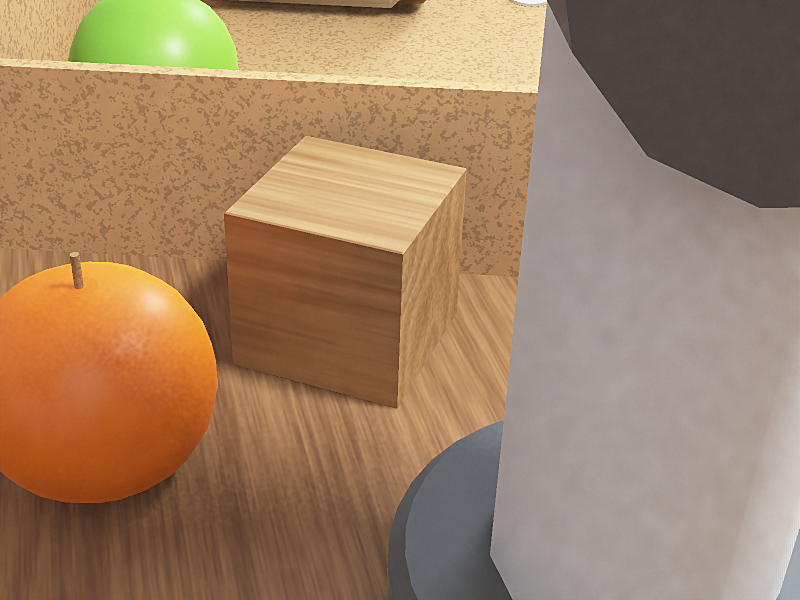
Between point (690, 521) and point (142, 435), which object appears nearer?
point (690, 521)

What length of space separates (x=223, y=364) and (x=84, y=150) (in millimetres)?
99

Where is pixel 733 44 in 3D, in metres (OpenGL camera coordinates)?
(0.045, 0.034, -0.157)

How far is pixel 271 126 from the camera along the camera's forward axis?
0.41 m

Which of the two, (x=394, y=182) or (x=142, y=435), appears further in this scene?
(x=394, y=182)

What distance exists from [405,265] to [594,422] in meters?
0.13

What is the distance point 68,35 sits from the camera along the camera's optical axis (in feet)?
1.90

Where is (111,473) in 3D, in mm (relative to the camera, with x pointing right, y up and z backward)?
(-76, -46, -307)

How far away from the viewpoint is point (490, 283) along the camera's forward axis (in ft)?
1.44

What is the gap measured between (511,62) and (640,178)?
430 mm

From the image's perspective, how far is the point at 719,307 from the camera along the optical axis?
0.20 meters

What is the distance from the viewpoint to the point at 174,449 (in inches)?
12.44

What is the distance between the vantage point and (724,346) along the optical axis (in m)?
0.20

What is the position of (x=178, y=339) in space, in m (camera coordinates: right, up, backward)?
(-0.060, -0.011, -0.314)

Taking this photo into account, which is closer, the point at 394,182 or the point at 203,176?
the point at 394,182

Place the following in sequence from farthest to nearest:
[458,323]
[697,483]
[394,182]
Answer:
[458,323]
[394,182]
[697,483]

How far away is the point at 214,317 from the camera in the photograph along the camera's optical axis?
41.4cm

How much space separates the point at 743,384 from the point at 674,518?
3.3 cm

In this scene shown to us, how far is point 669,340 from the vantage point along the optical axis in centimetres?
20.6

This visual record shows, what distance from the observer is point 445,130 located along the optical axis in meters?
0.41

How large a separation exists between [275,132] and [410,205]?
0.244ft

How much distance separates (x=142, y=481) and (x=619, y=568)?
13.9 centimetres

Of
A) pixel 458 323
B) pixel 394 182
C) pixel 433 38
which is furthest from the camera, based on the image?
pixel 433 38
